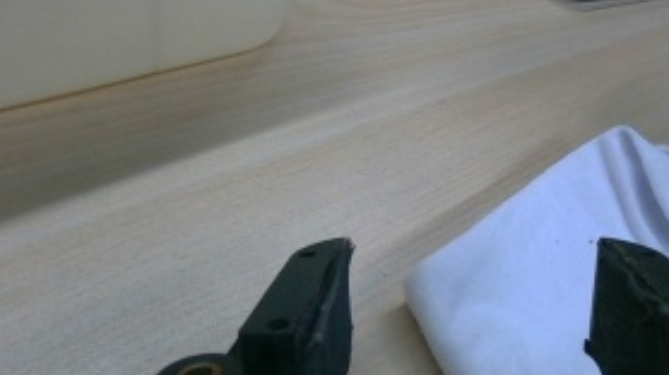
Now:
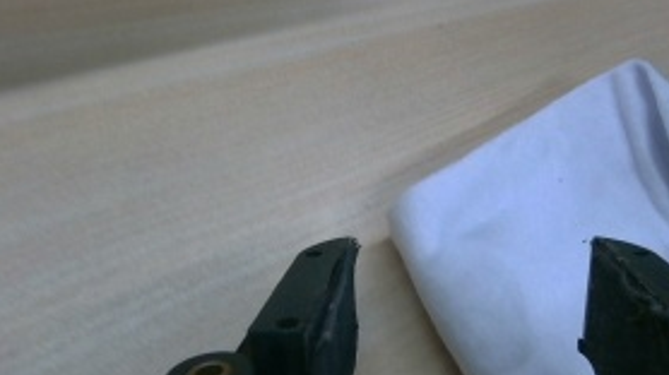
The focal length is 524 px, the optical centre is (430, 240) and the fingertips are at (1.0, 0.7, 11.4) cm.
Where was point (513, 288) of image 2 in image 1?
[519, 346]
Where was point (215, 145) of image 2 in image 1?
[249, 229]
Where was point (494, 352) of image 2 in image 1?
out of view
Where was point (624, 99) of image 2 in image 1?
[612, 162]
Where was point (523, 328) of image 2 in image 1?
out of view
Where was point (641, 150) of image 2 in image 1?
[631, 207]
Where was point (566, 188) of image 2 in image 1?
[563, 249]
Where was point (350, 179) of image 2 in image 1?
[367, 251]
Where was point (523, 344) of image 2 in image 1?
out of view
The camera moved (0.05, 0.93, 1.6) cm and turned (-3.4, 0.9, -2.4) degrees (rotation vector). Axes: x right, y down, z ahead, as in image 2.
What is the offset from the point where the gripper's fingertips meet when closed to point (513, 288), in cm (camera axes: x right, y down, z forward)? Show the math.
Match in image 1: (519, 346)
Lens distortion: small
Without the rotation = (519, 346) rotated by (3.4, -0.9, 2.4) degrees = (506, 317)
Shift in y = 317 - 288 = 29 px
Pixels from centre = 317 - 240 = 77 px
Depth = (focal length * move down - pixels from centre * move ahead) / shift = (524 * 0.93 - 77 * 1.6) / 29 = (487.32 - 123.2) / 29 = 364.12 / 29 = 12.6 cm
Right of the camera = (x - centre x) * depth / focal length = (513 - 430) * 12.6 / 524 = 2.0 cm
Down from the camera = (y - centre y) * depth / focal length = (288 - 240) * 12.6 / 524 = 1.2 cm
Offset = (right, down, depth) - fingertips = (2.0, 1.2, 12.6) - (1.0, 0.7, 11.4) = (1.0, 0.5, 1.2) cm
Would the fingertips close on that exact spot? maybe
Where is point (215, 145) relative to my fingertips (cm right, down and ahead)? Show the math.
Match in image 1: (249, 229)
Lens distortion: small
Without the rotation = (249, 229) rotated by (3.4, -0.9, 2.4) degrees = (240, 190)
Shift in y = 190 - 145 = 45 px
Pixels from centre = 190 - 240 = -50 px
Depth = (focal length * move down - pixels from centre * move ahead) / shift = (524 * 0.93 - (-50) * 1.6) / 45 = (487.32 - (-80)) / 45 = 567.32 / 45 = 12.6 cm
Right of the camera = (x - centre x) * depth / focal length = (215 - 430) * 12.6 / 524 = -5.2 cm
Down from the camera = (y - centre y) * depth / focal length = (145 - 240) * 12.6 / 524 = -2.3 cm
Offset = (right, down, depth) - fingertips = (-5.2, -2.3, 12.6) - (1.0, 0.7, 11.4) = (-6.2, -3.0, 1.2) cm
Would the fingertips close on that exact spot? no
